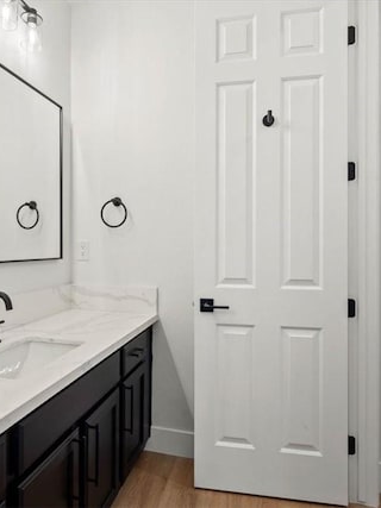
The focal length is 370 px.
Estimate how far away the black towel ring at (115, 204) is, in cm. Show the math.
Edge pixels: (113, 197), (113, 228)
Real span ~ 19.1 cm
Span in pixels = 228 - 197 = 31 px
Depth = focal length * real span / span in pixels = 370 * 19.1 / 31 = 228.0 cm
